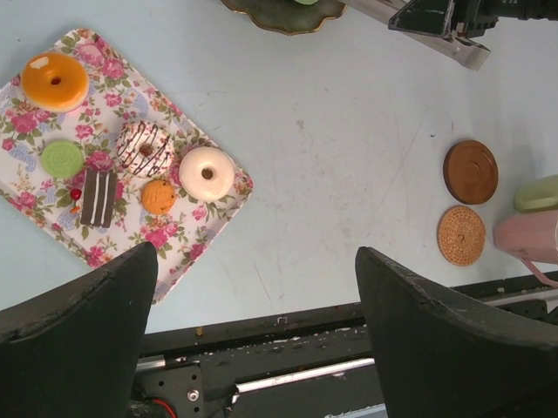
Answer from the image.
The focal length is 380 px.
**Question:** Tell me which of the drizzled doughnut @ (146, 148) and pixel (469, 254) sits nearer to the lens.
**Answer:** The drizzled doughnut @ (146, 148).

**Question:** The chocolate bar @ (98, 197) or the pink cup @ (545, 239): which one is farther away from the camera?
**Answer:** The pink cup.

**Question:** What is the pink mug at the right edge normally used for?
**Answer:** It is normally used for holding drinks such as tea or coffee.

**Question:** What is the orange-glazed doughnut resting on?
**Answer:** The floral mat

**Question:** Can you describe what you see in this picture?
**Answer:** Your two dark gripper fingers reach over a pale, worn tabletop with several doughnuts and other sweet-looking items on a floral mat at the left, and two round coasters and a pink mug at the right.

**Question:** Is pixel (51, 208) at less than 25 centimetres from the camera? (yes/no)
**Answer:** No.

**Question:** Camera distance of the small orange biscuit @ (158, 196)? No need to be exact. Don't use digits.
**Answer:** Forty-six centimetres.

